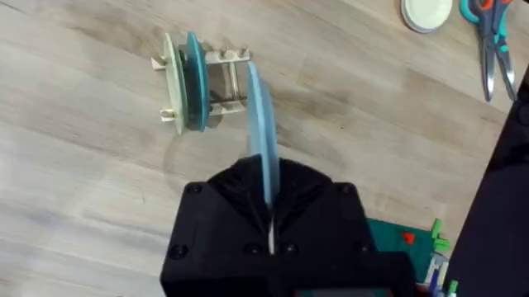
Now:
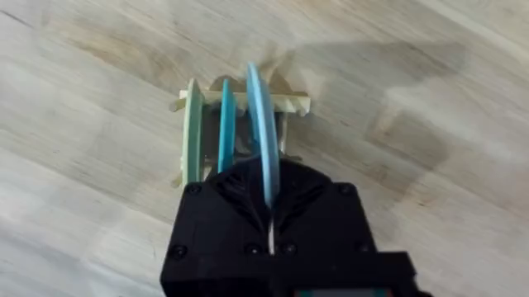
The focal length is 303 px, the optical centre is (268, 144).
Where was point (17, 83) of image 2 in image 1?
[12, 61]
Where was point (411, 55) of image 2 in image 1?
[317, 23]
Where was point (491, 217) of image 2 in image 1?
[388, 131]
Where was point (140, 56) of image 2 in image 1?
[123, 33]
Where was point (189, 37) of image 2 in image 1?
[162, 17]
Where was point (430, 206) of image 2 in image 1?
[348, 128]
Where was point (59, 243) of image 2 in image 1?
[53, 204]
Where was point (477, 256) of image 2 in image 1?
[385, 162]
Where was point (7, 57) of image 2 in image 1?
[2, 39]
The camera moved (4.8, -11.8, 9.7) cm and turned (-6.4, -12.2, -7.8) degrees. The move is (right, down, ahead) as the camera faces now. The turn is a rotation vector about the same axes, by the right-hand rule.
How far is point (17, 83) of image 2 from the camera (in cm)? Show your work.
In image 1: (12, 61)
Lens distortion: small
With the camera's turn undone = (12, 61) rotated by (6.4, 12.2, 7.8) degrees = (113, 10)
Parallax in x = 113 − 17 = 96 px
Pixels from centre = 113 − 268 = -155 px
Depth = (focal length × move right − pixels from centre × move ahead) ÷ parallax = (303 × 4.8 − (-155) × 9.7) ÷ 96 = (1454.4 − (-1503.5)) ÷ 96 = 2957.9 ÷ 96 = 30.8 cm
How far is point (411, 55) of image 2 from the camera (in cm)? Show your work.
In image 1: (317, 23)
Lens distortion: small
With the camera's turn undone = (317, 23) rotated by (6.4, 12.2, 7.8) degrees = (412, -15)
Parallax in y = -15 − 55 = -70 px
Pixels from centre = -15 − 144 = -159 px
Depth = (focal length × move down − pixels from centre × move ahead) ÷ parallax = (303 × (-11.8) − (-159) × 9.7) ÷ (-70) = (-3575.4 − (-1542.3)) ÷ (-70) = -2033.1 ÷ (-70) = 29.0 cm
